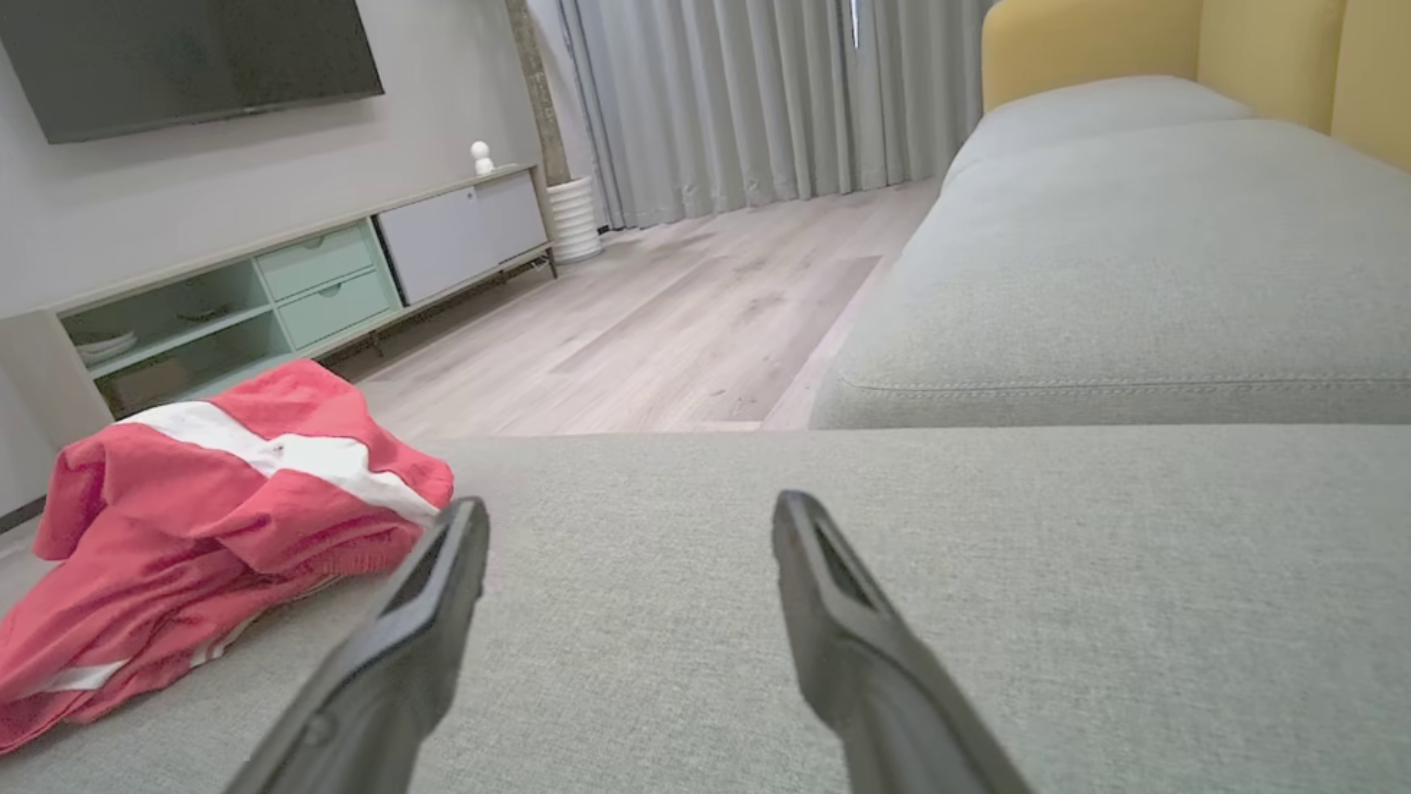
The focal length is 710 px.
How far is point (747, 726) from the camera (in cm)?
23.6
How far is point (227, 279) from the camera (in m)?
2.04
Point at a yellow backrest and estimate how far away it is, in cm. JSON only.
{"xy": [1405, 97], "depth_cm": 83.0}
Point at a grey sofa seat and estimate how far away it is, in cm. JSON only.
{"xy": [1226, 607], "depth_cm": 23.3}
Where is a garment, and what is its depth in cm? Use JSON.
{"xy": [237, 498], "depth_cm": 34.7}
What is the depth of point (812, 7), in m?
3.12
